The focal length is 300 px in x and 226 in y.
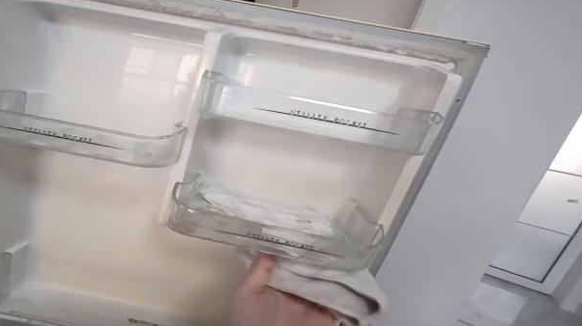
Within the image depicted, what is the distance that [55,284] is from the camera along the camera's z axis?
1.274 ft

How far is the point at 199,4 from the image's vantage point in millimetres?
263

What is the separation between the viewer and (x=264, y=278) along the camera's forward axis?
10.89 inches

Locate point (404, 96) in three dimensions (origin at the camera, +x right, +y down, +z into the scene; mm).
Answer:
(112, -92, 320)

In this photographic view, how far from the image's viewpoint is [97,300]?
39.0cm

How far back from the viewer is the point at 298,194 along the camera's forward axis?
0.368 m

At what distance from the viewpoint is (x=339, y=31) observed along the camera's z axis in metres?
0.285

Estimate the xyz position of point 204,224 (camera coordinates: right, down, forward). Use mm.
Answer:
(-76, 71, 259)

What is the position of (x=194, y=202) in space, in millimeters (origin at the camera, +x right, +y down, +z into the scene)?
(-99, 53, 299)

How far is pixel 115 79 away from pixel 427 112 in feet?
1.062

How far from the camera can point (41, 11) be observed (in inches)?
10.21

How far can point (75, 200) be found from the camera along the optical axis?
1.153 ft

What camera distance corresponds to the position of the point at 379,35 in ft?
0.947

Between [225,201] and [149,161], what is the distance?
4.36 inches
